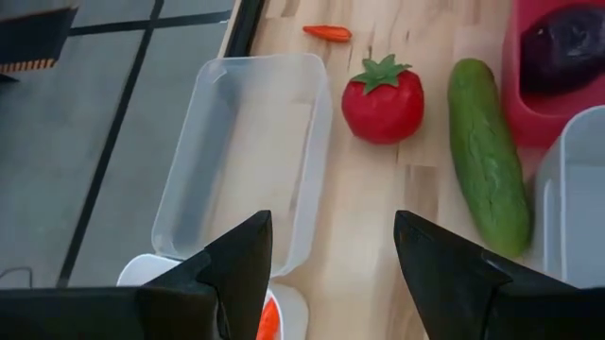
**Question:** If you cropped rows off the bottom of the photo one at a time, which of the round red toy tomato seen at (382, 94) or the long green toy cucumber would disappear first?
(A) the round red toy tomato
(B) the long green toy cucumber
**Answer:** (B) the long green toy cucumber

**Question:** Approaching the round red toy tomato seen at (382, 94) to sweep it over to the long green toy cucumber: come at it from the right or left, in camera terms?
(A) right
(B) left
**Answer:** (B) left

**Question:** If a cover slid in from the right edge of the image, would the round red toy tomato seen at (382, 94) be hidden after or before the long green toy cucumber?
(A) before
(B) after
**Answer:** (B) after

**Question:** If you slide a sheet of paper up over the printed photo from its bottom edge, which of the long green toy cucumber or the round red toy tomato seen at (382, 94) gets hidden first?
(A) the long green toy cucumber
(B) the round red toy tomato
**Answer:** (A) the long green toy cucumber

